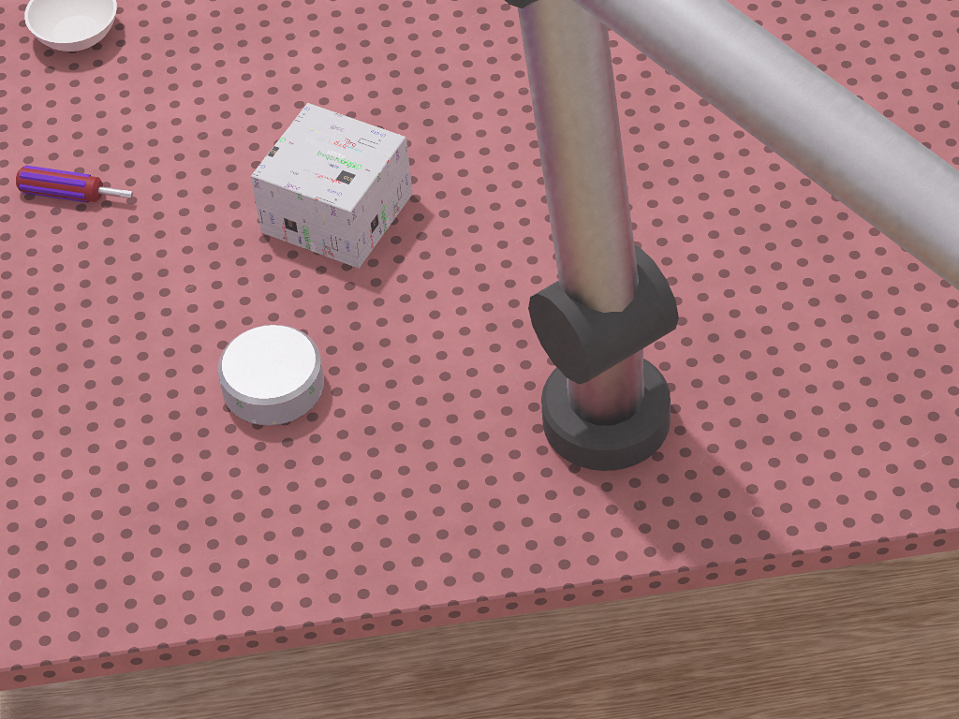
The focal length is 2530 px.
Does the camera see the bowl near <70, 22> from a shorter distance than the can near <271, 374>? No.
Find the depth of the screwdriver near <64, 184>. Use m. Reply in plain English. Close to 2.24 m.
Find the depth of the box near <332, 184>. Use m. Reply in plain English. It's roughly 2.15 m from the lens.
